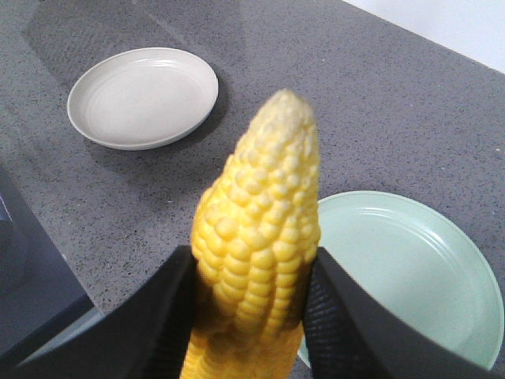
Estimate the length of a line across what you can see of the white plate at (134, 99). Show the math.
Physical span ~ 20.0 cm
Edge pixels: (67, 109), (217, 88)
Span in pixels = sqrt((217 - 67)**2 + (109 - 88)**2) = 151 px
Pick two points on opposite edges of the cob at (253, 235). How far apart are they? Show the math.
Physical span ~ 3.5 cm
Edge pixels: (192, 231), (318, 240)
Span in pixels = sqrt((318 - 192)**2 + (240 - 231)**2) = 126 px
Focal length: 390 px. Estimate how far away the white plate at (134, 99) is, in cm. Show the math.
Depth = focal length * physical span / span in pixels = 390 * 20.0 / 151 = 51.7 cm
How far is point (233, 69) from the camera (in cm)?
60.1
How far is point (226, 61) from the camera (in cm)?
61.3
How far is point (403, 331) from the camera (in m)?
0.08
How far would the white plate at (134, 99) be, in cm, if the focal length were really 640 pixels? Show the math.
Depth = focal length * physical span / span in pixels = 640 * 20.0 / 151 = 84.8 cm
